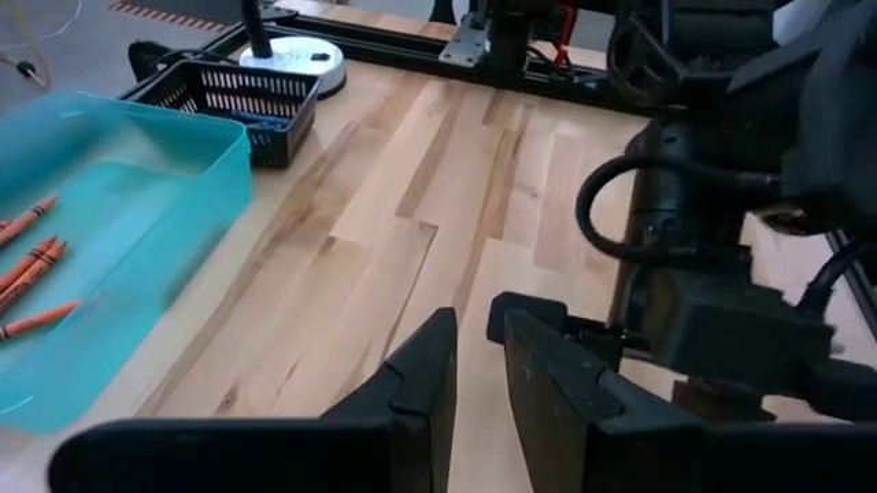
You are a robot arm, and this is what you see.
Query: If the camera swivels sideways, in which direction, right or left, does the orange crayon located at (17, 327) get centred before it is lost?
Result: left
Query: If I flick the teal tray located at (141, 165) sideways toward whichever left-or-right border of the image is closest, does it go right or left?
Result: left
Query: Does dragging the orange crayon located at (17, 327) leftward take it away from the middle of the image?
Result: yes
